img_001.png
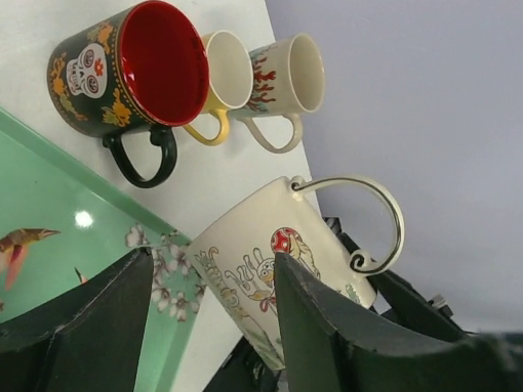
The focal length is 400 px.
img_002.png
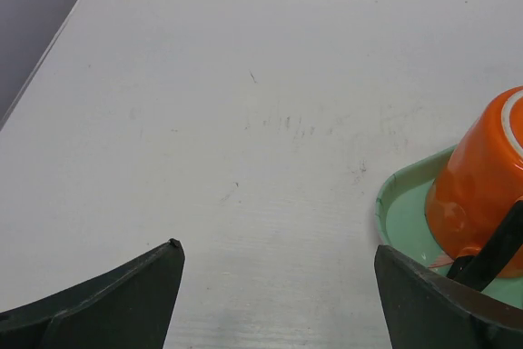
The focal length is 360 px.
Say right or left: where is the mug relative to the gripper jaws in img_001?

left

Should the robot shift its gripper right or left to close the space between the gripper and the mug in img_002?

right

